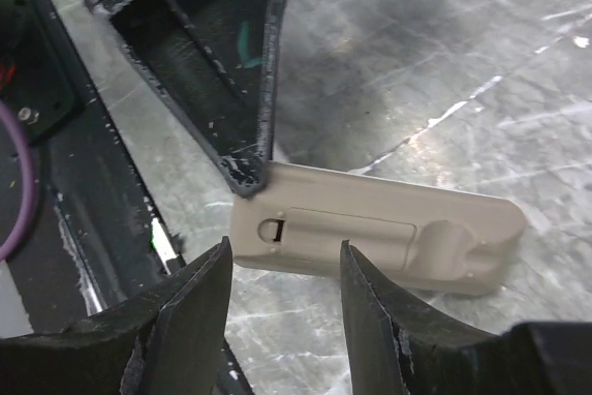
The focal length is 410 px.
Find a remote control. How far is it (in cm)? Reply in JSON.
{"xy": [374, 235], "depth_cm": 17.5}
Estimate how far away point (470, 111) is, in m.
0.223
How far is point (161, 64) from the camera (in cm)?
15.0
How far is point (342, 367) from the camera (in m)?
0.222
